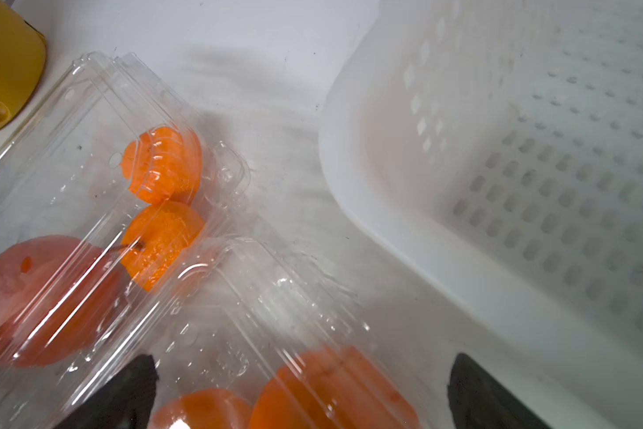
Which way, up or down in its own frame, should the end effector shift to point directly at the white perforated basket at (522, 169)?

Up

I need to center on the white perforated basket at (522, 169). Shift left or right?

Right

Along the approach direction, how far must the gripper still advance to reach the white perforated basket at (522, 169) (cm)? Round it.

~10 cm

